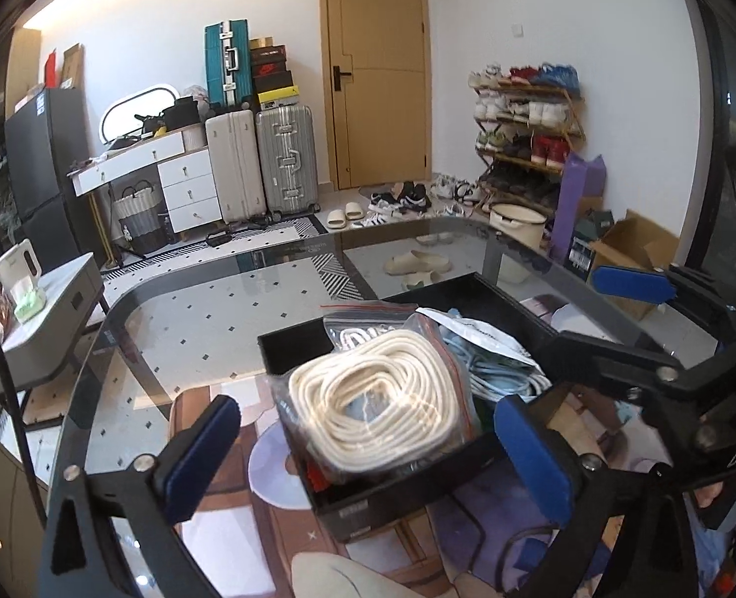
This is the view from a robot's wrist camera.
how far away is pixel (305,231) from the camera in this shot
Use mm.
1679 mm

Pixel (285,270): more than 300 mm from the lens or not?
Yes

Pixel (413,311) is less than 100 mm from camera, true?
No

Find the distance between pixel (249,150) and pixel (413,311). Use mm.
1794 mm

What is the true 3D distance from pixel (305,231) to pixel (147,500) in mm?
1717 mm

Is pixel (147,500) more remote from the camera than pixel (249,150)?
No

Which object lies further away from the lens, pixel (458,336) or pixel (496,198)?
Pixel (496,198)

